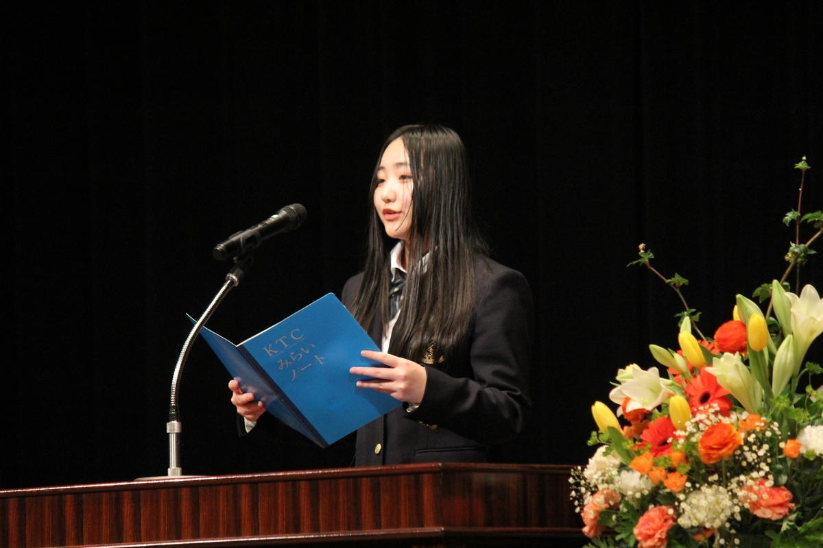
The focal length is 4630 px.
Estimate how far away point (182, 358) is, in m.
7.926
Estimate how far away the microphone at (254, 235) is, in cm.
803.2
